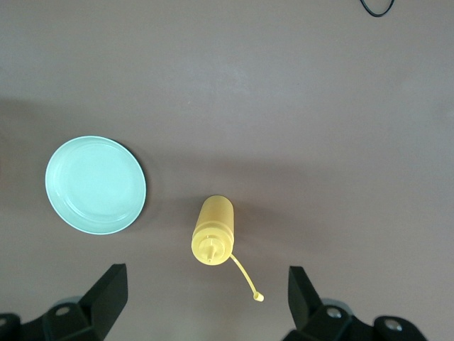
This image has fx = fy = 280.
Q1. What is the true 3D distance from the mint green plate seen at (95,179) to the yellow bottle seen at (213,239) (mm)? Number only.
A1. 302

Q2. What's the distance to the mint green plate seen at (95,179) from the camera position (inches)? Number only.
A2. 21.6

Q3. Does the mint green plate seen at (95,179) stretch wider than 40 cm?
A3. no

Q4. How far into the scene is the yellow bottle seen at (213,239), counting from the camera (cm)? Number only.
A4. 39.6

